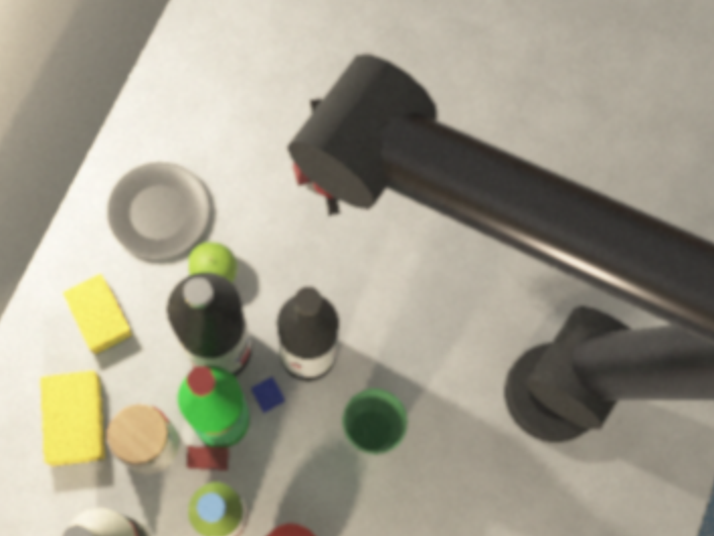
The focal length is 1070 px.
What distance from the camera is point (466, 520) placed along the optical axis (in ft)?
4.636

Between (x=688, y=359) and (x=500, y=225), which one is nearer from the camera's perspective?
(x=500, y=225)

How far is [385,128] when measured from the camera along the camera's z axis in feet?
3.153

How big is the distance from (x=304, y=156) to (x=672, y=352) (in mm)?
395

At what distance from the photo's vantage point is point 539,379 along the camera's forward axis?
49.06 inches

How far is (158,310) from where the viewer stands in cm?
147.2

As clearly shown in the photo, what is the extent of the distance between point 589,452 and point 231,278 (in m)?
0.528

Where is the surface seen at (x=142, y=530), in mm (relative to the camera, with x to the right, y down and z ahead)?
(-265, 324, 1323)

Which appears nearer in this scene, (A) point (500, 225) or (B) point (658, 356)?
(A) point (500, 225)

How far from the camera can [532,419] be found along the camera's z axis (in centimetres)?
141.8

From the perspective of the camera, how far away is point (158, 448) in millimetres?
1315

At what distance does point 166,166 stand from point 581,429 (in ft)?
2.199

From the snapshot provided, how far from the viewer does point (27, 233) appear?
1941mm

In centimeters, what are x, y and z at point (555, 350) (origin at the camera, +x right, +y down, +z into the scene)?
(22.8, 9.6, 125.8)

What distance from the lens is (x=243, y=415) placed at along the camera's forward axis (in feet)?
4.340

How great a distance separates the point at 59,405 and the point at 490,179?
0.729 meters
